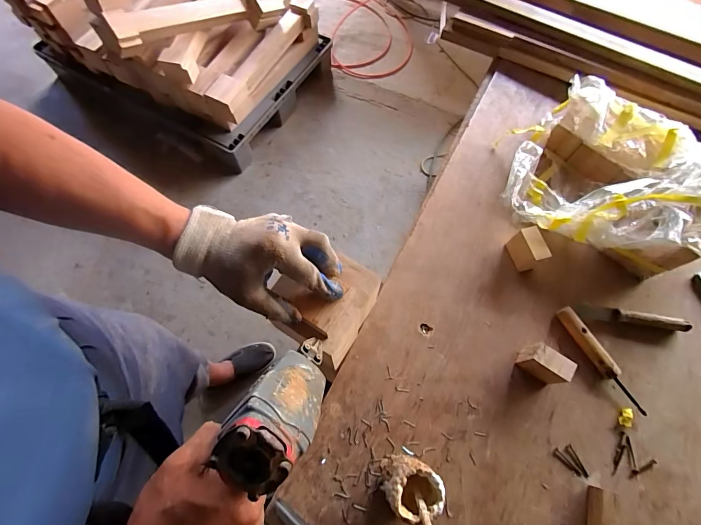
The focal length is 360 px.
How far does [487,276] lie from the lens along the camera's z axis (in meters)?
0.631

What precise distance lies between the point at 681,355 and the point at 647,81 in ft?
1.841

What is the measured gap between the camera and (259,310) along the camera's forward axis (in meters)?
0.376

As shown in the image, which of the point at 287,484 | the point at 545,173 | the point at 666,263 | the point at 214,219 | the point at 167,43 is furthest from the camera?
the point at 167,43

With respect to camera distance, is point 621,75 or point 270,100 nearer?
point 621,75

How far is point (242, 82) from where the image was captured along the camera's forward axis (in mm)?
1320

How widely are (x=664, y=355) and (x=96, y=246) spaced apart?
1692mm

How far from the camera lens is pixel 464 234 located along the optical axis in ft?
2.157

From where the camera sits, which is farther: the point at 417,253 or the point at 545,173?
the point at 545,173

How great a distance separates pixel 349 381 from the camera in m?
0.554

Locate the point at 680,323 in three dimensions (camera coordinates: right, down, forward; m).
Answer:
(0.547, 0.101, 0.591)

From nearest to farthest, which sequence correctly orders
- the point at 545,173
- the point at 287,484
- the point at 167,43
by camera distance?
the point at 287,484
the point at 545,173
the point at 167,43

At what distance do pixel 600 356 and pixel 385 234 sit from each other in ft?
3.223

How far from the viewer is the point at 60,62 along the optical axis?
159.8cm

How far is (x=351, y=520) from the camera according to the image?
49.1 cm

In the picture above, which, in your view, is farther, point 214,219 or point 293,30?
point 293,30

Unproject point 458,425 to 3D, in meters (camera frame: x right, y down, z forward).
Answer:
(0.164, 0.248, 0.540)

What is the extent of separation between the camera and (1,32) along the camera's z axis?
6.224 feet

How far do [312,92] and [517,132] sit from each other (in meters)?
1.284

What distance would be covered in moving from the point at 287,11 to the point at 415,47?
725 millimetres

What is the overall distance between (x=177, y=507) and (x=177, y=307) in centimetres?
117.1

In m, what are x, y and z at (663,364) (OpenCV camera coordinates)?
(0.508, 0.166, 0.580)

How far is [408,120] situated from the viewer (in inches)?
66.86
